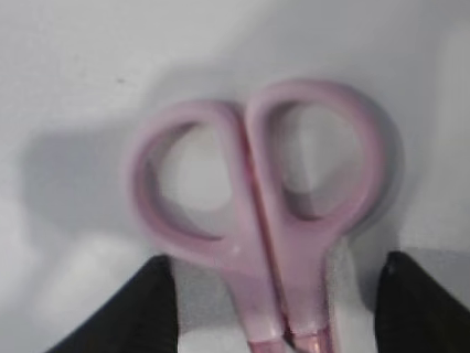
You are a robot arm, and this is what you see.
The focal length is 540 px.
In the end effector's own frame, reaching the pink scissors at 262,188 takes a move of 0.2 centimetres to the left, 2.1 centimetres up and 0.0 centimetres back.
